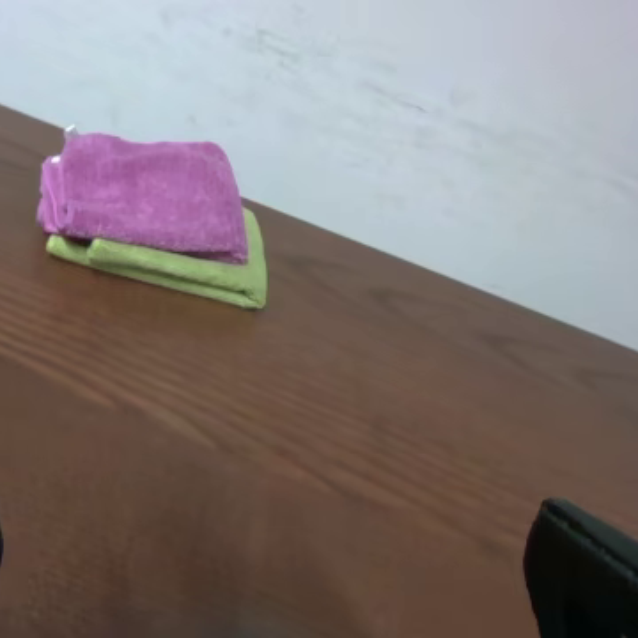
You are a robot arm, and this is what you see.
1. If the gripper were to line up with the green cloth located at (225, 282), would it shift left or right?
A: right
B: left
B
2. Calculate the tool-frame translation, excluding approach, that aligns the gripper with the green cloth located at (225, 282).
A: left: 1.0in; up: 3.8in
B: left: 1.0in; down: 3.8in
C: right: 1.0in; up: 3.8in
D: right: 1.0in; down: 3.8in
B
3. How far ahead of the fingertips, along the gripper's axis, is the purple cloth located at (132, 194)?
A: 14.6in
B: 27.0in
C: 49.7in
A
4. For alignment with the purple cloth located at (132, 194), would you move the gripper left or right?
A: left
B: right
A
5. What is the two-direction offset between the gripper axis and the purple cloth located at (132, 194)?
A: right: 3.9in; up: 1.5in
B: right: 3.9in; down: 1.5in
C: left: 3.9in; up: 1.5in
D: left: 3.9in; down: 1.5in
D
